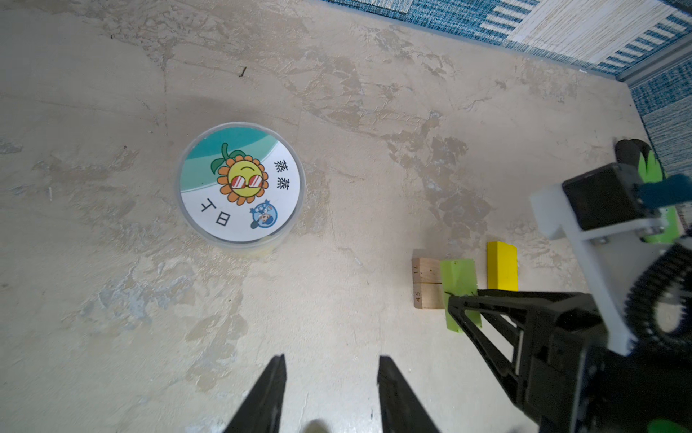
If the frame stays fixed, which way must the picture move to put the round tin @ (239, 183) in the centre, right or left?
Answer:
right
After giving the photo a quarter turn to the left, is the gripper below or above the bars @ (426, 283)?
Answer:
below
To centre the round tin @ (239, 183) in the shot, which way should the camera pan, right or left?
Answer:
left
